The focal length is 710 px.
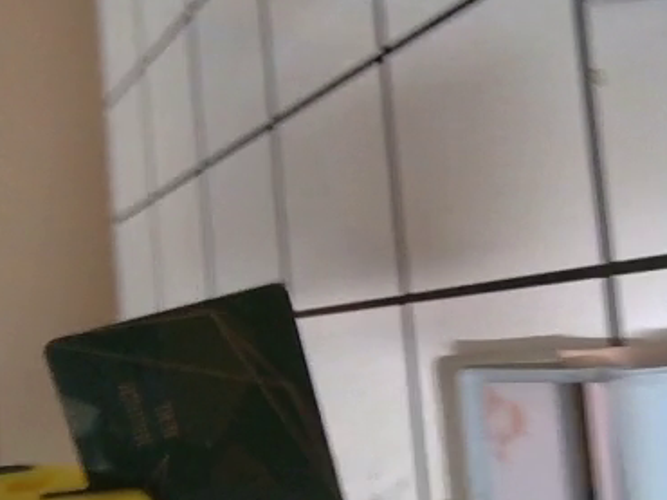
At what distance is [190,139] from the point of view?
1.573 ft

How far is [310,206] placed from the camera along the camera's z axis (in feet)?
1.139

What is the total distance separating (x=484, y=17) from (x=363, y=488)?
7.91 inches

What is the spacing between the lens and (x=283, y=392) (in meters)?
0.163

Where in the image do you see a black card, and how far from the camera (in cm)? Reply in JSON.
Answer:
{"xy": [204, 430], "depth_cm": 16.4}

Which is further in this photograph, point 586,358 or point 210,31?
point 210,31

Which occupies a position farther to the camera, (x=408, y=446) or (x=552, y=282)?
(x=408, y=446)

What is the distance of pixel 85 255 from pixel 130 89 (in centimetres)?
17.5

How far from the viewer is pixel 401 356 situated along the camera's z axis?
0.940ft

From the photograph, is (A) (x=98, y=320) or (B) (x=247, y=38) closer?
(B) (x=247, y=38)

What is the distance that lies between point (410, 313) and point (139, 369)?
0.451 ft

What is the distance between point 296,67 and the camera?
35.7cm

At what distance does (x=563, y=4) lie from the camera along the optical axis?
21.3cm

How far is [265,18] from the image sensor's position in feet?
1.263

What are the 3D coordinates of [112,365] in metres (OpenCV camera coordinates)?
(-0.049, 0.026, 0.164)

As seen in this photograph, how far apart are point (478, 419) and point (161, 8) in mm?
401

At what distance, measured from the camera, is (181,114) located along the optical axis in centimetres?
49.4

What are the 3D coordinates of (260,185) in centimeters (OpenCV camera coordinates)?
(-3.8, -3.4, 39.3)
